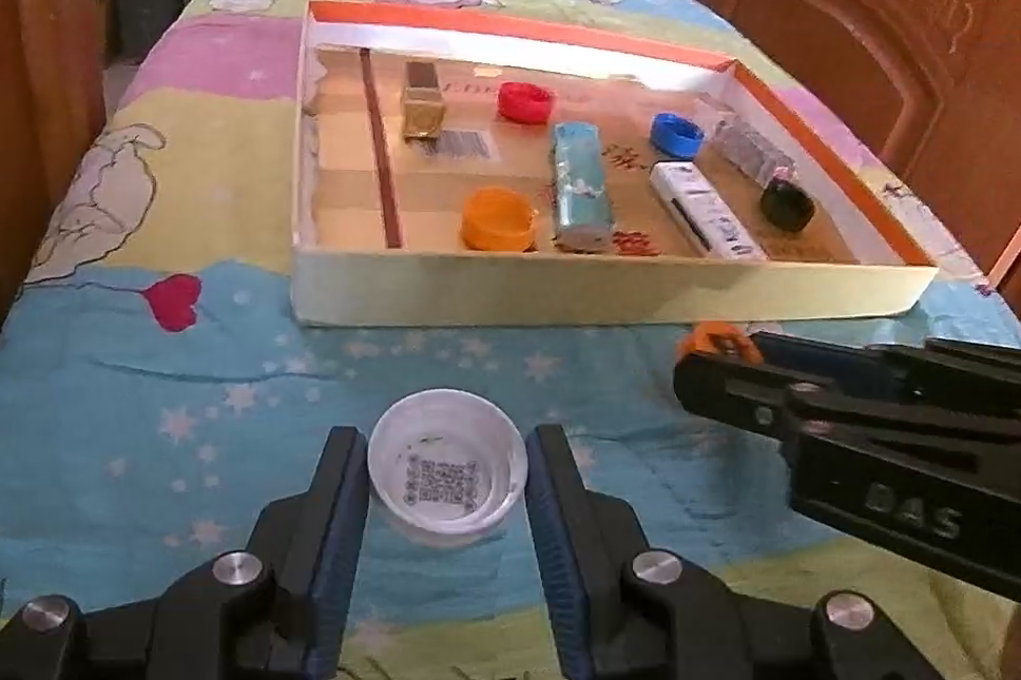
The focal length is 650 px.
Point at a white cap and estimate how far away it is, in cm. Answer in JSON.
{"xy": [446, 461], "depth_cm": 12.0}
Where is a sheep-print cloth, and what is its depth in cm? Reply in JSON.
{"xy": [153, 394], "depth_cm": 17.5}
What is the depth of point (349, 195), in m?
0.26
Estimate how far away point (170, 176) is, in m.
0.25
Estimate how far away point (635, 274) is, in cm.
21.7
